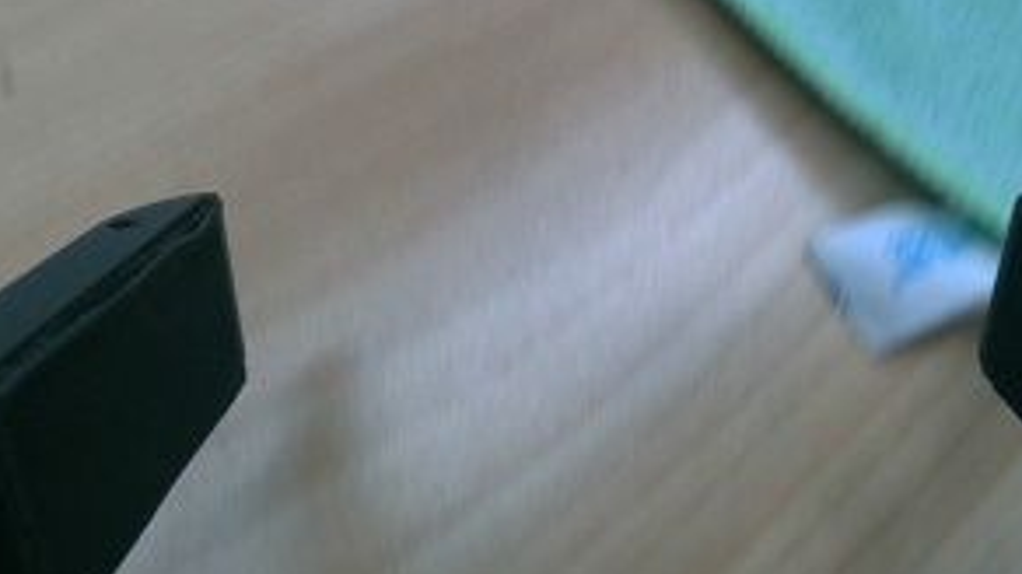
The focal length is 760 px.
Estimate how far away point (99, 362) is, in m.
0.063
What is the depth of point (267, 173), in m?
0.127
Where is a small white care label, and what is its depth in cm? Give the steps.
Location: (894, 271)
Edge pixels: (883, 210), (937, 331)
Apparent span = √((937 - 883)² + (331 - 210)²) = 133 px
Actual span ≈ 2.1 cm
Distance = focal length × actual span / apparent span = 760 × 2.1 / 133 = 12.0 cm
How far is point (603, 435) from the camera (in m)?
0.111
